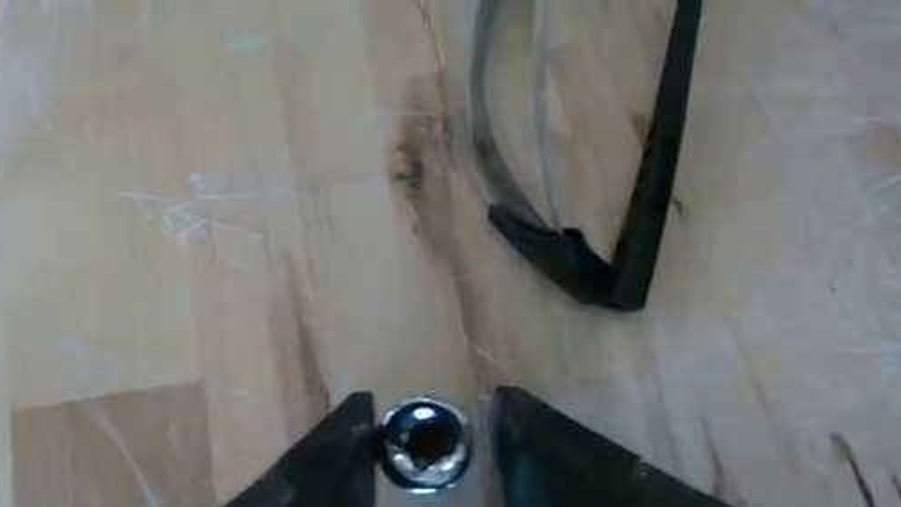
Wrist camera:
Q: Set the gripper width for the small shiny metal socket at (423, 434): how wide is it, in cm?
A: Something like 1.5 centimeters.
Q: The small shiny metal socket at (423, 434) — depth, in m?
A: It's roughly 0.095 meters from the lens.
